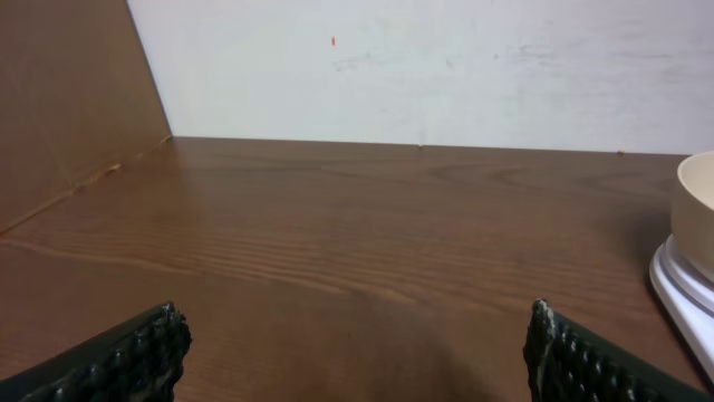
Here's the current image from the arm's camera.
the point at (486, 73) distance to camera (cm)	53.1
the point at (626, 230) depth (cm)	38.3
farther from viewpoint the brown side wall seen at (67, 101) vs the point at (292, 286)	brown side wall seen at (67, 101)
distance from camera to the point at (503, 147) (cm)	58.3
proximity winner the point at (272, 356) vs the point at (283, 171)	point at (272, 356)
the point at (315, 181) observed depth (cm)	51.5
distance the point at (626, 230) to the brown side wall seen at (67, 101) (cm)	73.6
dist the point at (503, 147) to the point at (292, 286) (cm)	41.7
